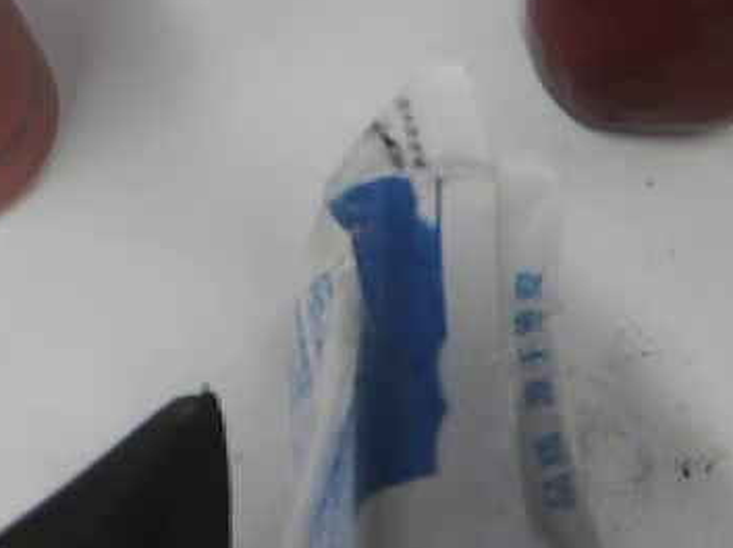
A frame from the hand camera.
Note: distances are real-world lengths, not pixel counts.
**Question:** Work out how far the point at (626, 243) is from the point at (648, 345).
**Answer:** Around 2.6 cm

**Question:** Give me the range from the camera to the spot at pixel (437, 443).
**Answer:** Around 12.8 cm

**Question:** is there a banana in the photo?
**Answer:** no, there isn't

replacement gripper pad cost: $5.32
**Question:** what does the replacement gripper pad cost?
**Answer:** the replacement gripper pad costs $5.32.

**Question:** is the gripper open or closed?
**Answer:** can't tell from this view

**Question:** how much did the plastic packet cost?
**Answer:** i can't tell what it cost from the photo.

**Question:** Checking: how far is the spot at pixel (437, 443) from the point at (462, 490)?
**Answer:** Around 0.7 cm

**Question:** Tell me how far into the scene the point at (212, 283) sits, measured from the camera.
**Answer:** Around 23.9 cm

